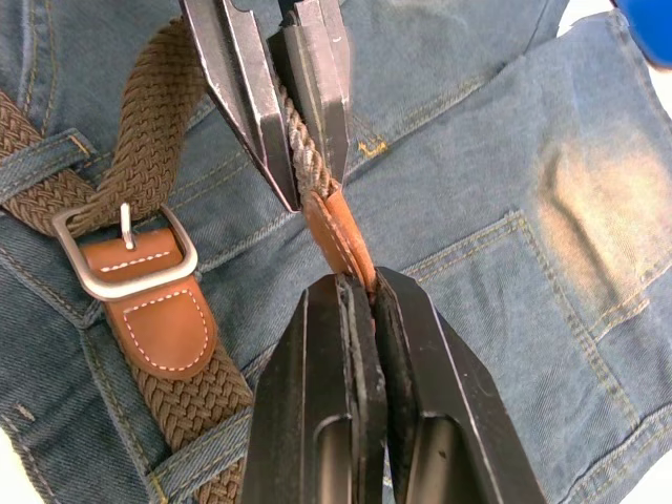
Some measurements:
Q: Relative to the camera, is the spot at pixel (405, 129) farther off than the spot at pixel (264, 139)? Write 1 for yes and 0 for no.
A: 1
Q: which one is more distant the spot at pixel (172, 411) or the spot at pixel (56, 154)
A: the spot at pixel (56, 154)
Q: Give me the range from the camera to the spot at pixel (162, 362). (in metres)
A: 0.146 metres
